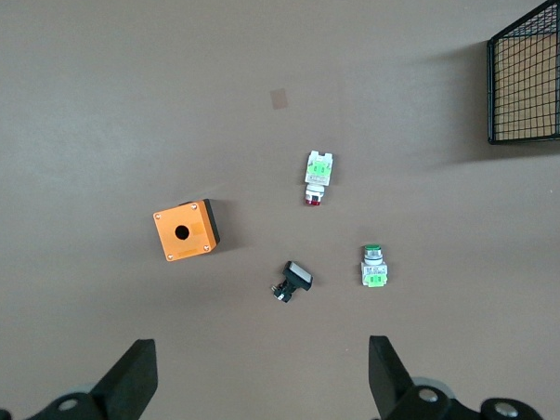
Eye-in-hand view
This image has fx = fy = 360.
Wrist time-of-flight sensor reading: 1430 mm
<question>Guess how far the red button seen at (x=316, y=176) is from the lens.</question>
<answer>About 0.555 metres.</answer>
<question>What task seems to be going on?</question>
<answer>The robot seems to be getting ready to pick up small parts scattered on a flat surface.</answer>
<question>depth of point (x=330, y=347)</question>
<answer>About 0.619 metres.</answer>
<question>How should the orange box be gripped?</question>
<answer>Firmly, by two opposite sides.</answer>
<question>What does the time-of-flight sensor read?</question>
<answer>The time-of-flight sensor reads 1430 mm.</answer>
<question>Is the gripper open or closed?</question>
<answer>The gripper is open, with its two fingers wide apart.</answer>
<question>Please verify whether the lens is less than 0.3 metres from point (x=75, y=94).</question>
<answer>No.</answer>
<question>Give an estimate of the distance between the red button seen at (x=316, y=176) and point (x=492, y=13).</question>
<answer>About 0.359 metres.</answer>
